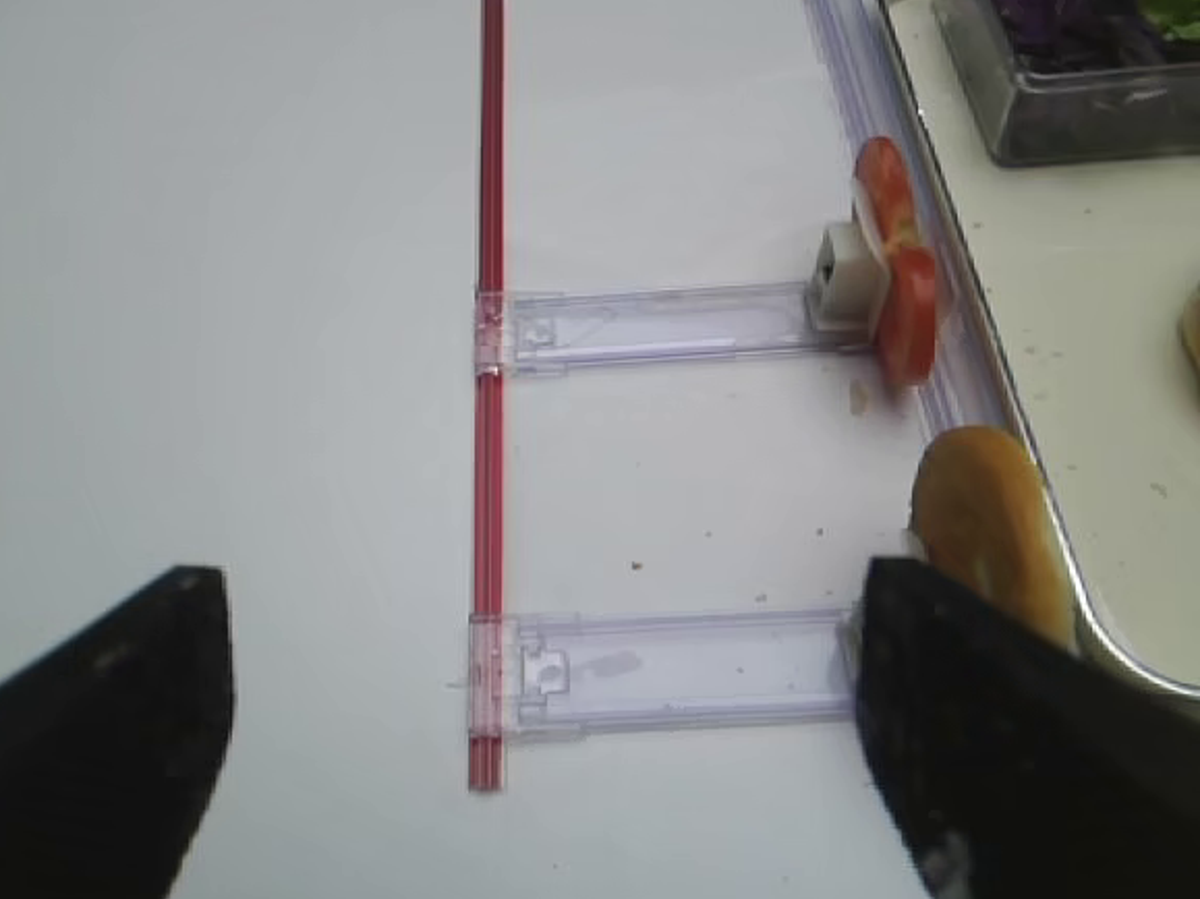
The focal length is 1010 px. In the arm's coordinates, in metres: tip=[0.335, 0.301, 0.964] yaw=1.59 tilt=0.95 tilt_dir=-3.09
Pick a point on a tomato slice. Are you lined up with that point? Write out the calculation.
Tomato slice: pixel (906, 322)
Spot straight below the gripper: (569, 887)
Gap right in the picture ≈ 0.117 m
Gap up in the picture ≈ 0.162 m
Picture right, in the arm's axes = (cos(yaw), sin(yaw)) = (cos(1.59), sin(1.59)) = (-0.019, 1.000)
Picture up, in the arm's axes = (-sin(yaw), cos(yaw)) = (-1.000, -0.019)
Move = gap right * picture right + gap up * picture up = 0.117 * (-0.019, 1.000) + 0.162 * (-1.000, -0.019) = (-0.164, 0.114) m
Goal = tip + move = (0.335, 0.301) + (-0.164, 0.114) = (0.171, 0.415) m
Distance to move = sqrt((-0.164)^2 + 0.114^2) = 0.200 m
Lined up (within 0.02 m)? 0.200 >= 0.02, so no
